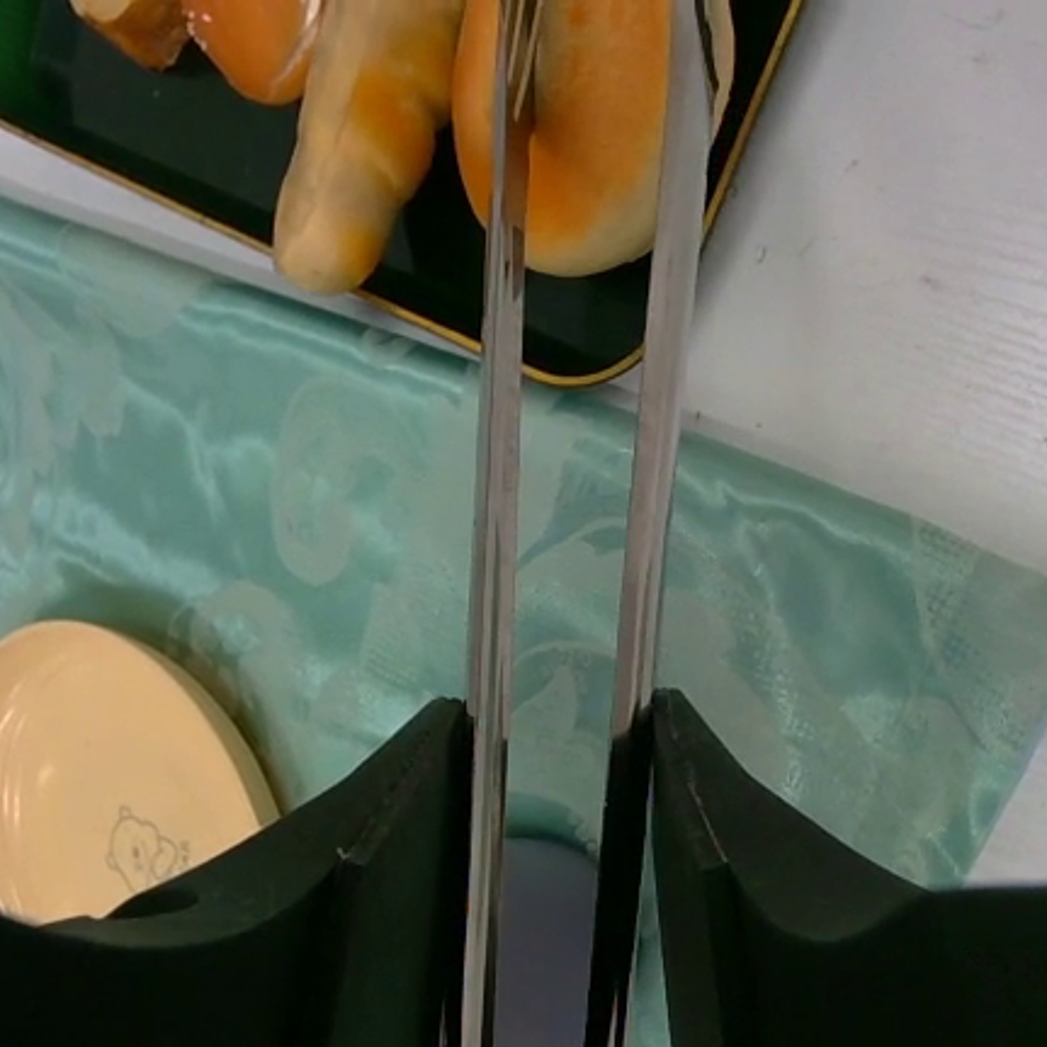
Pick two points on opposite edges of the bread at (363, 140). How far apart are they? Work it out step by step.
Physical span ≈ 3.4 cm
Edges: (300, 126), (431, 156)
Span in the image = sqrt((431 - 300)^2 + (156 - 126)^2) = 134 px
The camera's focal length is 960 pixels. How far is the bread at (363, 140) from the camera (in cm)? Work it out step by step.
Distance from the camera = focal length * physical span / span in the image = 960 * 3.4 / 134 = 24.4 cm
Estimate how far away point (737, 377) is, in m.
0.25
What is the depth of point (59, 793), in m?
0.39
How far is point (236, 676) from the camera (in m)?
0.34
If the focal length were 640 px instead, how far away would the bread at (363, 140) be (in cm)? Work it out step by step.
Distance from the camera = focal length * physical span / span in the image = 640 * 3.4 / 134 = 16.2 cm
